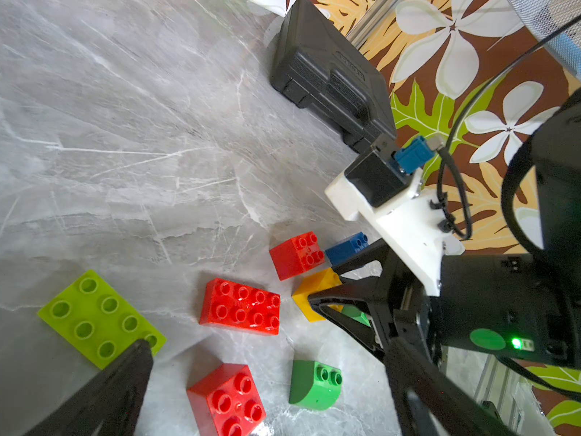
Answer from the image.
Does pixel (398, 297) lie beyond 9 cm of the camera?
Yep.

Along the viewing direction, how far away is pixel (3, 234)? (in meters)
0.13 m.

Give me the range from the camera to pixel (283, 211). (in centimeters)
29 cm.

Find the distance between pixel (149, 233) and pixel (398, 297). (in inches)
7 in.

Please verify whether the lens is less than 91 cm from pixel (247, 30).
Yep.

